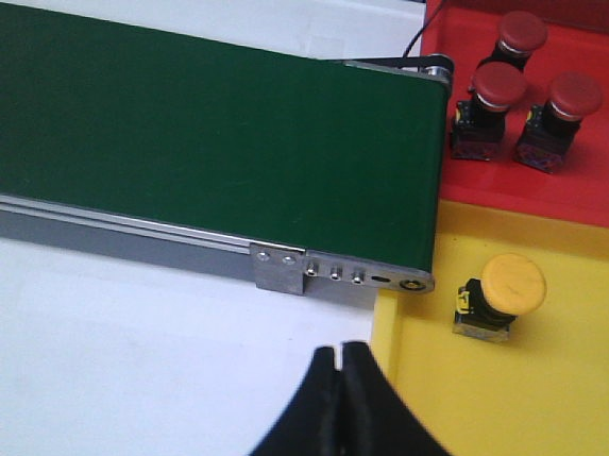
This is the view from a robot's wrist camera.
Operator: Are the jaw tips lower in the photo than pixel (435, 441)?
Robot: no
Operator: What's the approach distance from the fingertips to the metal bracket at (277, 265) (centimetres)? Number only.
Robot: 20
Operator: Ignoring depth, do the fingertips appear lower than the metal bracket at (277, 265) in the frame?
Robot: yes
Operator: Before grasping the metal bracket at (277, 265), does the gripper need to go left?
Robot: yes
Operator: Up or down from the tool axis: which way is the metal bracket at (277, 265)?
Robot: down
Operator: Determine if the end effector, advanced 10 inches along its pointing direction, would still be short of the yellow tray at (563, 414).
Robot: no
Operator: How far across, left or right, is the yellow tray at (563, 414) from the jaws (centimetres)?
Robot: 14 to the right
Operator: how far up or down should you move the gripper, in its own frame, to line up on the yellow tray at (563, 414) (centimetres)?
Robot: 15 down
